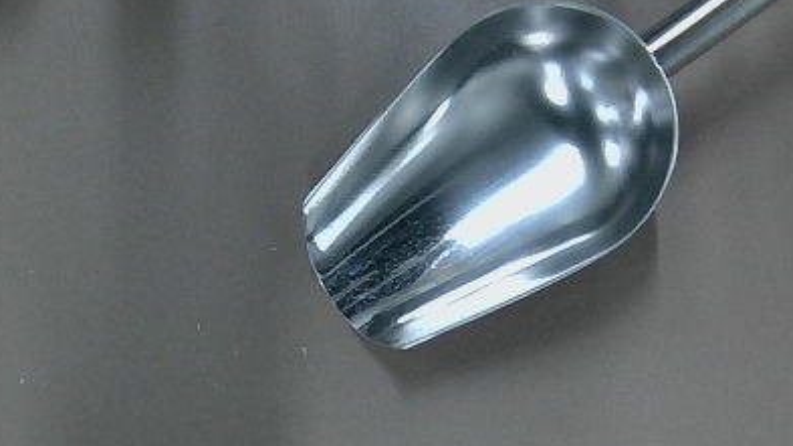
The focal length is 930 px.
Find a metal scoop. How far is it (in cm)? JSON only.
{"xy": [495, 170], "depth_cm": 34.9}
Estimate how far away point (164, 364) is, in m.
0.38
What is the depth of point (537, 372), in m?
0.37
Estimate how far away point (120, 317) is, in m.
0.38
